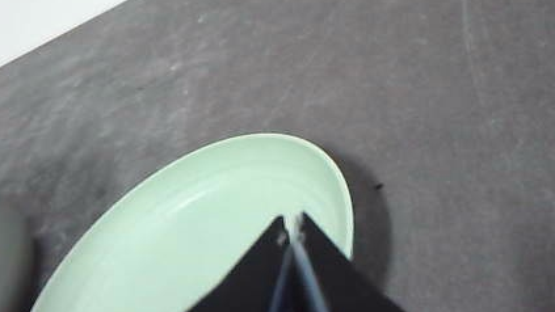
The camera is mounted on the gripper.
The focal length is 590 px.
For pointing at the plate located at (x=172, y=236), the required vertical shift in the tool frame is down.
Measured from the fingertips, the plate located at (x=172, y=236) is 24.1 centimeters away.
